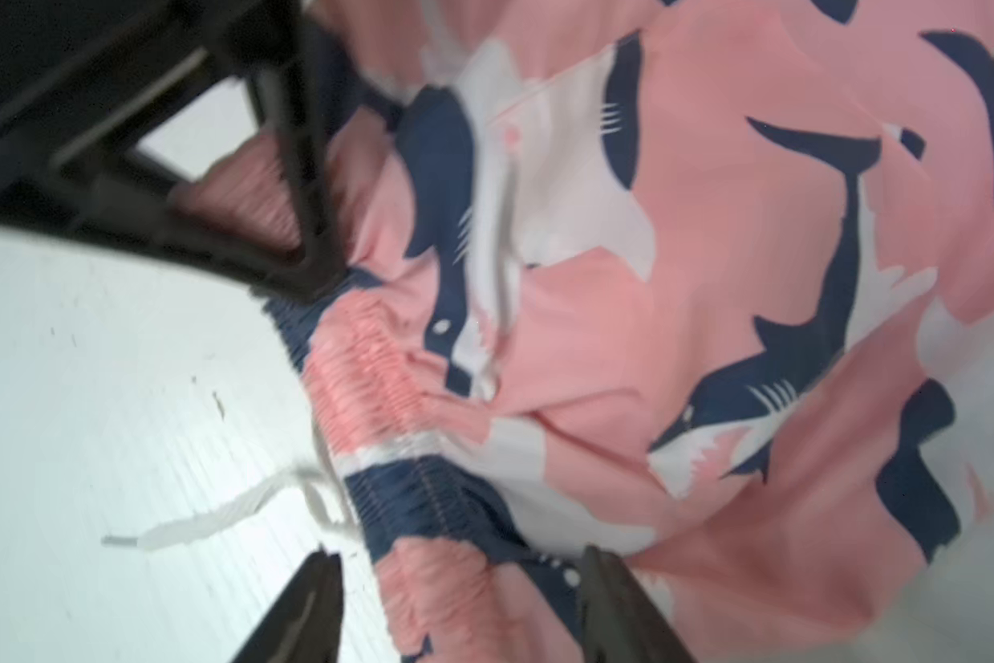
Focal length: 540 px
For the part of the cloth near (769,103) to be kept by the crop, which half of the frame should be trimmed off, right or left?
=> Left.
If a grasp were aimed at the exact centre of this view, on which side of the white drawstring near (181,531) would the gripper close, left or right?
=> Right.
